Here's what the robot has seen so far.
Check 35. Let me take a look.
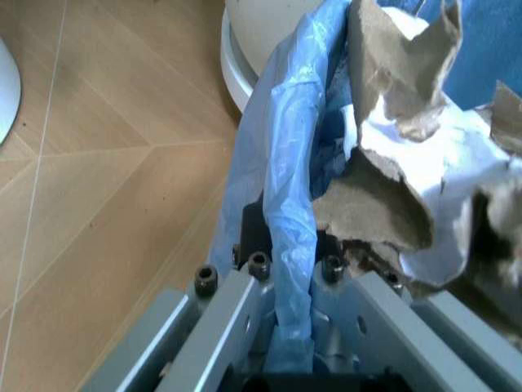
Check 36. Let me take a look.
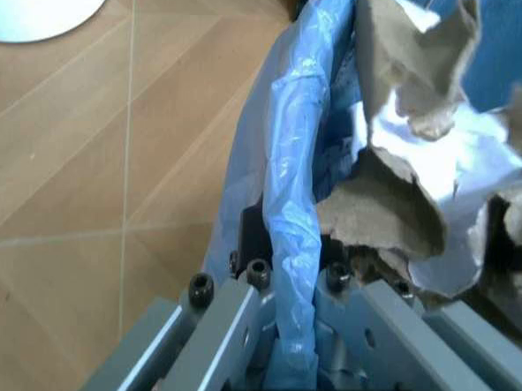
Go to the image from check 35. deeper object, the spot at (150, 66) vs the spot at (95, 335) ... The spot at (150, 66).
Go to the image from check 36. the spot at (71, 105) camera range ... 0.52 m.
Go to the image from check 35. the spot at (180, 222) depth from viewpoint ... 0.47 m.
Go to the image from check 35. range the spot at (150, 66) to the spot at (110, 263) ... 0.34 m.
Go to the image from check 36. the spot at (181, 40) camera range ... 0.62 m.
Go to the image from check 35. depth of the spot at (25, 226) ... 0.43 m.
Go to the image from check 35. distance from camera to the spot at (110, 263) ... 0.43 m.
